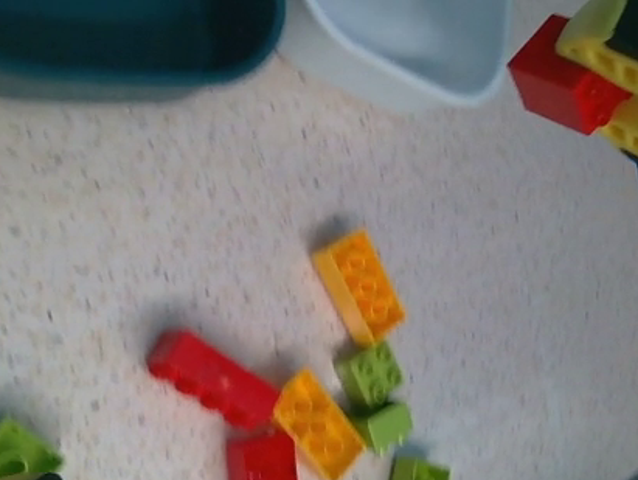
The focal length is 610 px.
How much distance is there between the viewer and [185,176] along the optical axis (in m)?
0.335

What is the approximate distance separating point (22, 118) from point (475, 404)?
13.36 inches

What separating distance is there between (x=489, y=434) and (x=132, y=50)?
34.7 cm

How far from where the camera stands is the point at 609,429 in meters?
0.517

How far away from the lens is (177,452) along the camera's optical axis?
0.309 m

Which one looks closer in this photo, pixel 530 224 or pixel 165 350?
pixel 165 350

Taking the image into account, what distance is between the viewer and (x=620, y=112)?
263mm

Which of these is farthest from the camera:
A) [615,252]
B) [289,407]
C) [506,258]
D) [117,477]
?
[615,252]

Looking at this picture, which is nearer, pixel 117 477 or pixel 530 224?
pixel 117 477

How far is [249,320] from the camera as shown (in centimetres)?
34.3

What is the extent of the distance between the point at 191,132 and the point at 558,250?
0.330 meters

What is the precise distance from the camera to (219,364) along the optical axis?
296mm

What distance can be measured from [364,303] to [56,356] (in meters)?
0.173

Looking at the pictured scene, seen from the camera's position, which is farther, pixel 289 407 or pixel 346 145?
pixel 346 145

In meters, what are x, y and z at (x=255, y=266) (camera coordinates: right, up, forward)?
(-0.036, -0.016, 0.350)

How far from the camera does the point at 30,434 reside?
10.79 inches

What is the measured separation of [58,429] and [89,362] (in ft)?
0.110

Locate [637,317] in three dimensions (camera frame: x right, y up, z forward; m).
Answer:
(0.308, -0.075, 0.566)

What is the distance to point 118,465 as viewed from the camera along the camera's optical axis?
0.293 metres

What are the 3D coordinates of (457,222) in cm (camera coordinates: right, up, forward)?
(10.2, 1.2, 44.6)

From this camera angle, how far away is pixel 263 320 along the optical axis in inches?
13.68

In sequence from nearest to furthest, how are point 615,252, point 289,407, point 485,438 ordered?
point 289,407 → point 485,438 → point 615,252

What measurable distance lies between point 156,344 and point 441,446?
214mm
